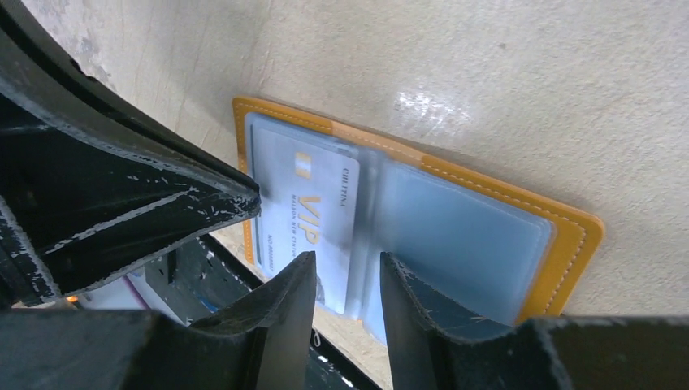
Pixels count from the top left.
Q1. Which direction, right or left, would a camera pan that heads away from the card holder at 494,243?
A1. left

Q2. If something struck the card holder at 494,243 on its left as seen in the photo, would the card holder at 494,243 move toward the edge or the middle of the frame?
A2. the edge

